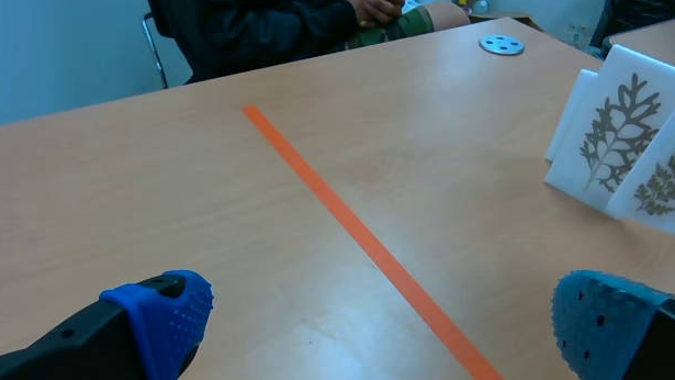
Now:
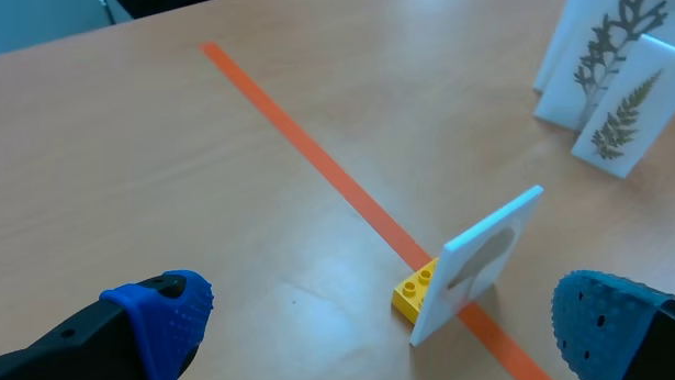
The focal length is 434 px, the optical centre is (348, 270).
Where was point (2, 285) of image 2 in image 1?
[49, 310]
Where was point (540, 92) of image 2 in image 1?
[551, 162]
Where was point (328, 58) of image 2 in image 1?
[355, 124]
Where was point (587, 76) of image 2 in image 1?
[591, 151]
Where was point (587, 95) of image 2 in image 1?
[591, 168]
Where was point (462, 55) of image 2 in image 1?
[478, 126]
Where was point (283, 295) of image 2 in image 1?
[301, 336]
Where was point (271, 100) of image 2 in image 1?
[302, 159]
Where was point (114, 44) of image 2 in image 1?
[167, 104]
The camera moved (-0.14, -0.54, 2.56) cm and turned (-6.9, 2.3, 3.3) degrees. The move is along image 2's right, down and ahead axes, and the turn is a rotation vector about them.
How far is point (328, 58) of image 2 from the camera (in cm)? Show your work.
Match in image 1: (355, 124)
Lens distortion: small
With the camera's turn undone = (355, 124) rotated by (6.9, -2.3, -3.3) degrees = (327, 63)
Disparity in y = 63 - 58 = 5 px, too small to triangulate
Depth ≈ 47.2 cm
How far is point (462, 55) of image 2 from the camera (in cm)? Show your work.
Match in image 1: (478, 126)
Lens distortion: small
With the camera's turn undone = (478, 126) rotated by (6.9, -2.3, -3.3) degrees = (455, 60)
Disparity in x = 455 - 462 = -7 px, too small to triangulate
Depth ≈ 48.7 cm
